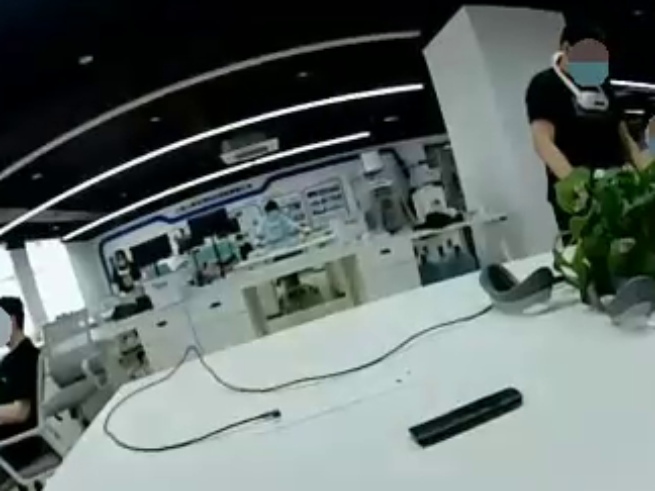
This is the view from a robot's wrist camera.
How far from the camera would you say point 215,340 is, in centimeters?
About 260.6 centimeters

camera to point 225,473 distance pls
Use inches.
About 19.6 inches

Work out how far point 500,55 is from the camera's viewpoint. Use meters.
About 2.402 meters

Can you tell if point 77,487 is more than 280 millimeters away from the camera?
Yes

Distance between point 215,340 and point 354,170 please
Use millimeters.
About 3179 millimeters

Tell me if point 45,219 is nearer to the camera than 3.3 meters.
No

